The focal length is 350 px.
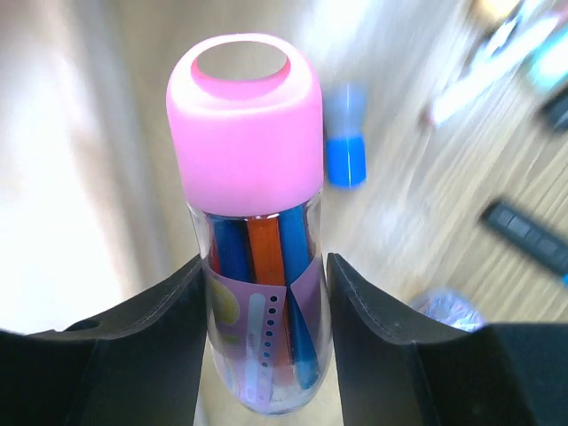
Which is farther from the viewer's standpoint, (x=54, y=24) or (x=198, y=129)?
(x=54, y=24)

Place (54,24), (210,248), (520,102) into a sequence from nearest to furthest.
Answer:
(210,248) < (54,24) < (520,102)

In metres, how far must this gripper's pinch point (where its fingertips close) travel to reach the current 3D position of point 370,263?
0.154

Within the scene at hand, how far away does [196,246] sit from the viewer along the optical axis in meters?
0.291

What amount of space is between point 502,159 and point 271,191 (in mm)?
232

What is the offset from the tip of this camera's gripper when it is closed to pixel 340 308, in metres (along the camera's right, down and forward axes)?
(0.025, 0.012, -0.032)

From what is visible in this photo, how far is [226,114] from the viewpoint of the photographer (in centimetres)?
8.5

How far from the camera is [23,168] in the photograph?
0.935 feet

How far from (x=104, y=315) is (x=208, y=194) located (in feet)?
0.131

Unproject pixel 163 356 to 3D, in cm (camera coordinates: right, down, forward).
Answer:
(-3.1, 3.6, 8.8)

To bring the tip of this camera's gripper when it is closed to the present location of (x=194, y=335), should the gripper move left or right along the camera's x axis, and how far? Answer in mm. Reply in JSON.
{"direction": "left", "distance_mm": 24}

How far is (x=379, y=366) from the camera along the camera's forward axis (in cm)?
6.8

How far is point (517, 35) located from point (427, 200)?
126 millimetres

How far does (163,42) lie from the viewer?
0.258 metres

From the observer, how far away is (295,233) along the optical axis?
10.7 cm

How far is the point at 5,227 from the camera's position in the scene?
11.75 inches

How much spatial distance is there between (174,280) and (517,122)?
262 mm

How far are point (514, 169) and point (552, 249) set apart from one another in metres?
0.065

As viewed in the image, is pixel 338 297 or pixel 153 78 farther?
pixel 153 78

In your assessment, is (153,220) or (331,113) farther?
(153,220)

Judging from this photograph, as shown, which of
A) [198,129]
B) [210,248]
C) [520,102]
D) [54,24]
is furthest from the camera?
[520,102]

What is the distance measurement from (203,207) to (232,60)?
0.195 m

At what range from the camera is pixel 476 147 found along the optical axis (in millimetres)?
256

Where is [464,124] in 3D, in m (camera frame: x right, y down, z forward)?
(0.131, -0.068, 0.253)

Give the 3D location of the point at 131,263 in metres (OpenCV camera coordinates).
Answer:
(-0.109, 0.032, 0.244)

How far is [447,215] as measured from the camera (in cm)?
26.9

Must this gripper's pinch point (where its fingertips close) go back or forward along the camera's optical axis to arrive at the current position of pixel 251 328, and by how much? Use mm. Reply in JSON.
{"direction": "back", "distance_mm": 32}
